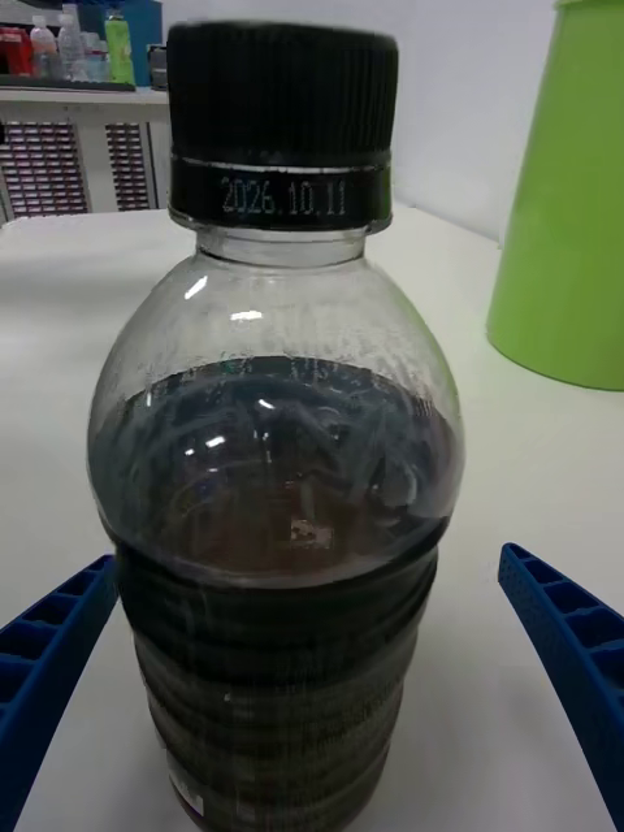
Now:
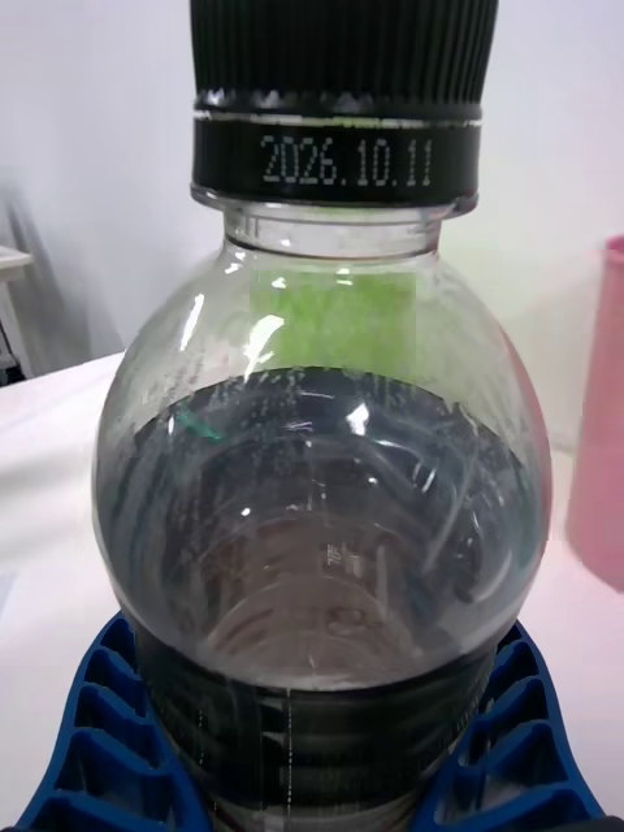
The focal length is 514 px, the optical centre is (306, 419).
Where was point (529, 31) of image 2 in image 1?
out of view
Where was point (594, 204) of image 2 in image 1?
out of view
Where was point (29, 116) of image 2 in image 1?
out of view
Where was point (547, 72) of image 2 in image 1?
out of view
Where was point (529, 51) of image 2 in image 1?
out of view
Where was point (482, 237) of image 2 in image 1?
out of view
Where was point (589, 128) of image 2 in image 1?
out of view
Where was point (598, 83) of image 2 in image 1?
out of view
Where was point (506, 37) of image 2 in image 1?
out of view
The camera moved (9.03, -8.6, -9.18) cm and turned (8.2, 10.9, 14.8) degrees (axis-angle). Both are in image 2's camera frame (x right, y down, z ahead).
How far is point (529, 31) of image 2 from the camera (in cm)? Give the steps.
Same point in image 1: out of view, so can't triangulate
Depth by eye ≈ 41.1 cm
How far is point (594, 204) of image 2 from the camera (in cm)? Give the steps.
Same point in image 1: out of view, so can't triangulate
Depth by eye ≈ 42.2 cm
